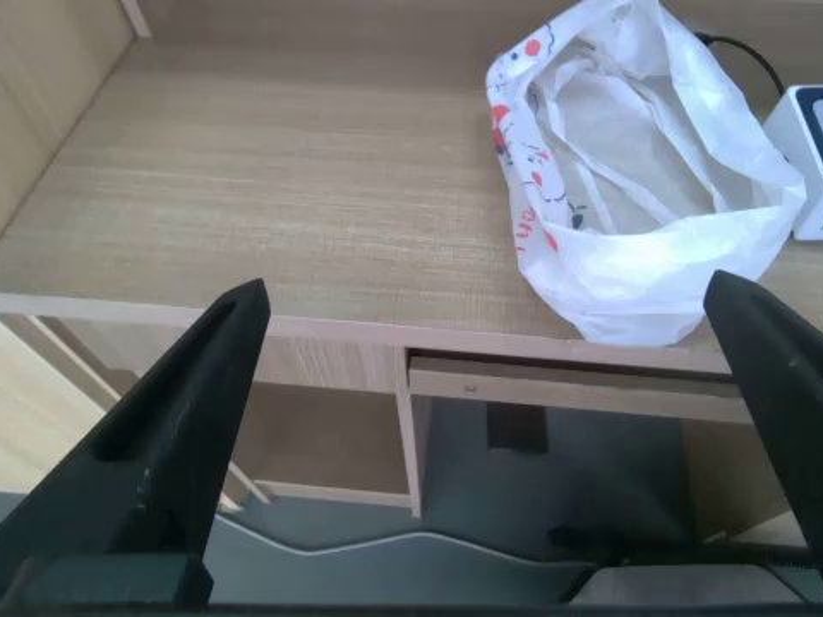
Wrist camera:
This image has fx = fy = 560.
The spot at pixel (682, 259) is 7.7 cm above the table.
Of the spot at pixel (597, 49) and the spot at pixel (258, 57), the spot at pixel (258, 57) is lower.
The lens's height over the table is 33.8 cm.
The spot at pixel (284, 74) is 0.0 cm above the table.
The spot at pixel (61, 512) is 26.2 cm above the table.
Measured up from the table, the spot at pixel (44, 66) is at 5.3 cm.
